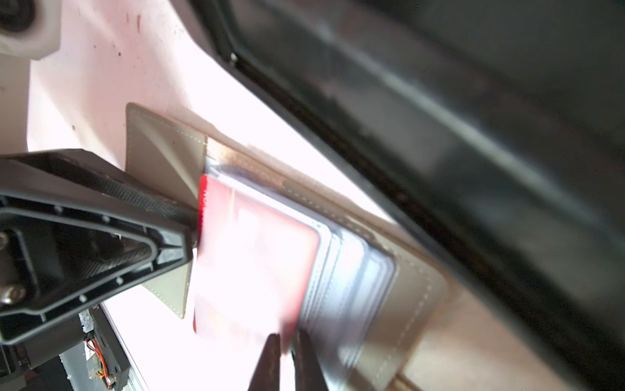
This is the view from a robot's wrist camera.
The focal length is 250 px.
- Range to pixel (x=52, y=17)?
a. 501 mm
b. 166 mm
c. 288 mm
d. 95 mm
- d
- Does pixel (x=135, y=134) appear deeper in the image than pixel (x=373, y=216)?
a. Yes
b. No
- a
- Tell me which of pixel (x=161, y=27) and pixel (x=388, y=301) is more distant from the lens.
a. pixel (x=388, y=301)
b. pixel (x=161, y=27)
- b
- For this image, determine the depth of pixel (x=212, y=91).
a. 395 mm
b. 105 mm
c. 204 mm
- b
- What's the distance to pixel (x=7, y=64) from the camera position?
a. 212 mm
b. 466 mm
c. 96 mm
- c
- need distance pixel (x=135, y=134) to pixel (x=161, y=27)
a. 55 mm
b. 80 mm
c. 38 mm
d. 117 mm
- a
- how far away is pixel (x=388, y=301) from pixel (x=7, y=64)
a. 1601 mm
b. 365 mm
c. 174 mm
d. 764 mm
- c
